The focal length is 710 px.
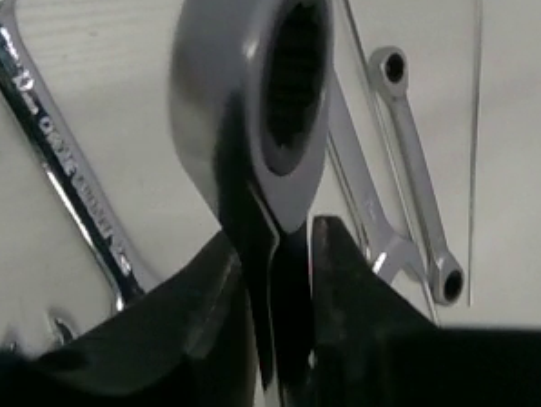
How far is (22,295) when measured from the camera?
0.21m

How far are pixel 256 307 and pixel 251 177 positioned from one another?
2.8cm

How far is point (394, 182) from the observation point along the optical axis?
1.053 feet

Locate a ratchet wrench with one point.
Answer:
(264, 64)

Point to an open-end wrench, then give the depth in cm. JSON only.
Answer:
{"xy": [9, 91], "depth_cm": 20.0}

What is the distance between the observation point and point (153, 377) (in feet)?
0.21

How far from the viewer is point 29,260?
213mm

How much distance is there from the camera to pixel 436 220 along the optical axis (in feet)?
1.13

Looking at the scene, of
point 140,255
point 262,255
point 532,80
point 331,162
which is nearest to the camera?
point 262,255

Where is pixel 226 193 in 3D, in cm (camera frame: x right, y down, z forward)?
(-0.7, -0.2, 10.8)

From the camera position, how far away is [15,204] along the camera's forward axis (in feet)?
0.68

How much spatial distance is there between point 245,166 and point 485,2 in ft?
0.94

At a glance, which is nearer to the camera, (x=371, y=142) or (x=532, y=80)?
(x=371, y=142)

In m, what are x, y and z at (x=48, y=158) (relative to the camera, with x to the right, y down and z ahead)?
(-0.065, -0.013, 0.211)

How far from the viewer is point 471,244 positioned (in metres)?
0.37

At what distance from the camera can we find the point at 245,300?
0.399 ft

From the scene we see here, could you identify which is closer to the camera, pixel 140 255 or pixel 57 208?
pixel 57 208

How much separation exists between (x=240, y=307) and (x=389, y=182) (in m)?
0.22
